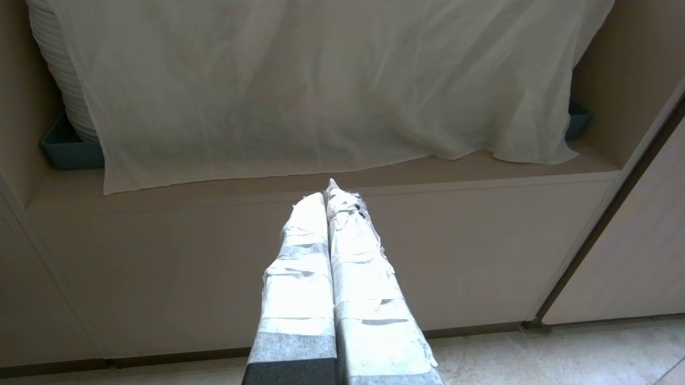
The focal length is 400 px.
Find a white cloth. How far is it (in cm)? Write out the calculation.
Position in the image: (243, 88)
Edges: (85, 96), (568, 96)
Size in the image = 568 − 85 = 483 px
Real size ≈ 62.1 cm
Depth = focal length × real size ÷ size in the image = 400 × 62.1 ÷ 483 = 51.4 cm
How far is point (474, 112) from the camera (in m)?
0.541
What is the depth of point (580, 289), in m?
0.691
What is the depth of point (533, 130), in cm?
53.0
